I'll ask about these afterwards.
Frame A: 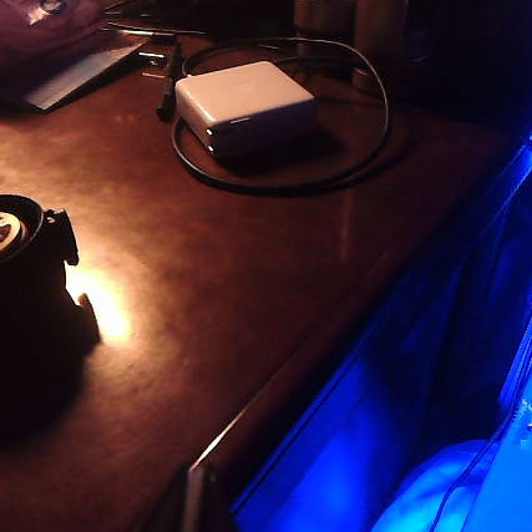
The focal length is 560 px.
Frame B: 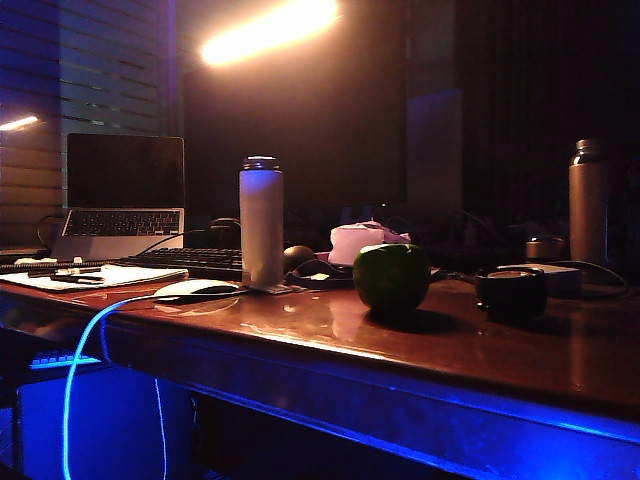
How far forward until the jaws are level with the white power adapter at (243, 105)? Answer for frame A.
31.0 centimeters
